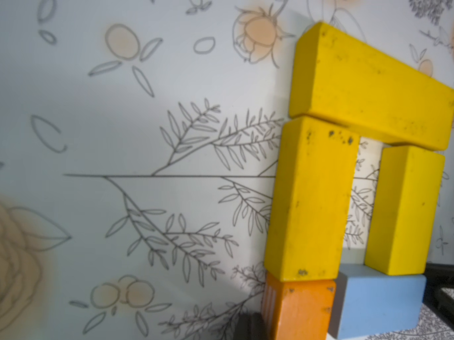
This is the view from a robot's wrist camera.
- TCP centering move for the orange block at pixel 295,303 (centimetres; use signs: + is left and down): -1.9, -1.3
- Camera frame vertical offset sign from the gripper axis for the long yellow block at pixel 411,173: up
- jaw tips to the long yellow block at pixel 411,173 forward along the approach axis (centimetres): 3.9
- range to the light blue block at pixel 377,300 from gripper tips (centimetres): 6.4
